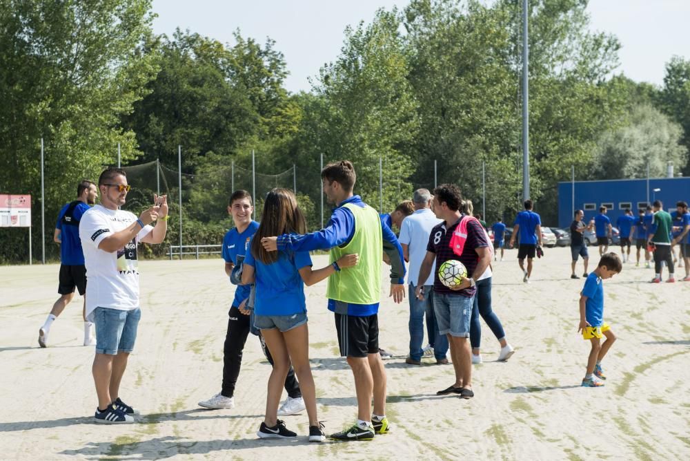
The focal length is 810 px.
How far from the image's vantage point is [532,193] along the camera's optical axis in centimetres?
5597

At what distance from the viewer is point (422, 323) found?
336 inches

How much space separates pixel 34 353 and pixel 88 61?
25.0 m

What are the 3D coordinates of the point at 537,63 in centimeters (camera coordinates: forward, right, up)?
(5888, 1398, 1215)

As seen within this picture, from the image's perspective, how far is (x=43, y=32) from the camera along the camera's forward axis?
31484mm

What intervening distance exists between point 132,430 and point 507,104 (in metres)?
53.0

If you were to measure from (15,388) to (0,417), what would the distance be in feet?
3.69

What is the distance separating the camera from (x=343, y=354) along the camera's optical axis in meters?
5.55

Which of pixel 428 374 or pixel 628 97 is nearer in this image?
pixel 428 374

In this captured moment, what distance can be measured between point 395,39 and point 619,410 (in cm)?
4438

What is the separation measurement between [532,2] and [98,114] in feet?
127

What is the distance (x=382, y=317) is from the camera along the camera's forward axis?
12.4m

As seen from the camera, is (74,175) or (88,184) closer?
(88,184)

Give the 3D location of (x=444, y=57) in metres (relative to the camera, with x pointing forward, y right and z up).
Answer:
(53.41, 6.53, 11.43)

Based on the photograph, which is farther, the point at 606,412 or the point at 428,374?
the point at 428,374

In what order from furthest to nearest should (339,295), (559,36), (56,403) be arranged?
(559,36), (56,403), (339,295)

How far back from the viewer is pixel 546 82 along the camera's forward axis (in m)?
58.5

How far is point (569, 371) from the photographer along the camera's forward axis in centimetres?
809

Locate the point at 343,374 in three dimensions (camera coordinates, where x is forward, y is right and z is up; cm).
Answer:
(814, -1, -144)

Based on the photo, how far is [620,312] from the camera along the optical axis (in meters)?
12.8

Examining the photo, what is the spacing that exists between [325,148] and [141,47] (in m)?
15.8

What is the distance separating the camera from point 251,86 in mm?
61312

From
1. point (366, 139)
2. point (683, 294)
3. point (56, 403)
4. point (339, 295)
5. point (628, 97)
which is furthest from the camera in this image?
point (628, 97)
